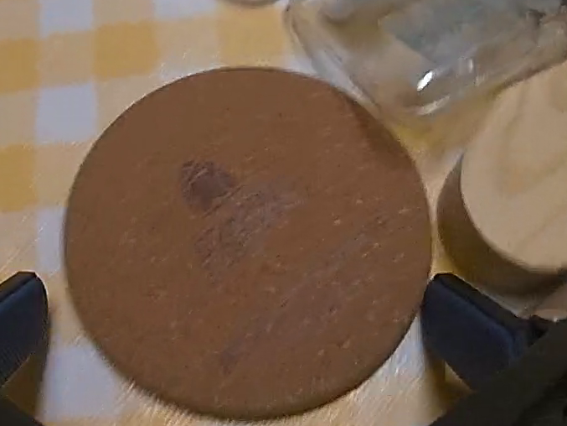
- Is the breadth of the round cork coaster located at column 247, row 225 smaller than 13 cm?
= yep
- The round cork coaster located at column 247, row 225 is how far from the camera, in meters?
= 0.157
